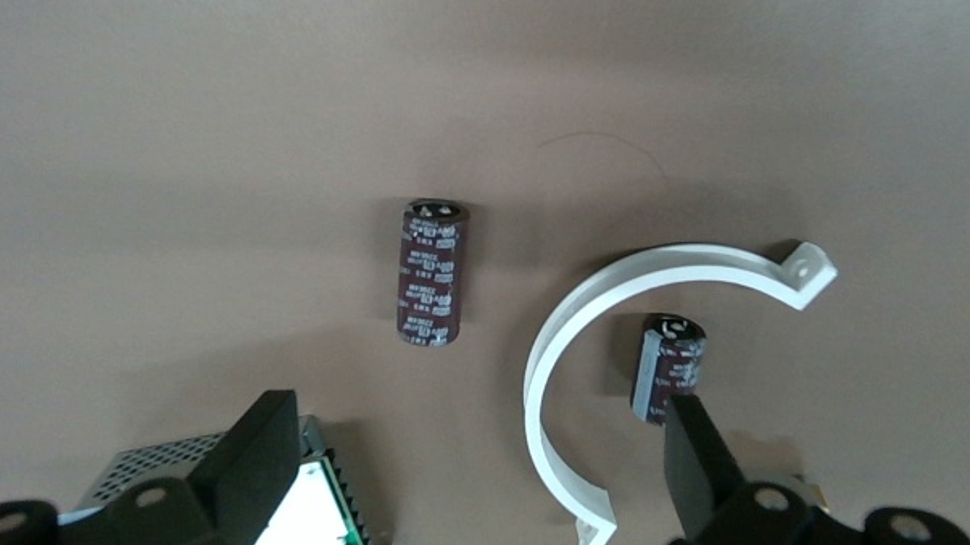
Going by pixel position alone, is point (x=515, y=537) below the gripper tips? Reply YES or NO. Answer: YES.
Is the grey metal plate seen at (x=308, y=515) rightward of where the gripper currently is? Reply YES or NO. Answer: NO.
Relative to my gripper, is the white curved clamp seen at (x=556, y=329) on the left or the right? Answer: right
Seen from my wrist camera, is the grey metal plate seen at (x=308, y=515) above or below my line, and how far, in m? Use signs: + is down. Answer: +0.104
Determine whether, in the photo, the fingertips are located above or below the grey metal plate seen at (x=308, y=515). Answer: Above.
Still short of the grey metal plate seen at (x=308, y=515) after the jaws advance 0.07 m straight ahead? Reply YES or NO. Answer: YES.
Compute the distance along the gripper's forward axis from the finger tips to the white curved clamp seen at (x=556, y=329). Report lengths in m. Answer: 0.127
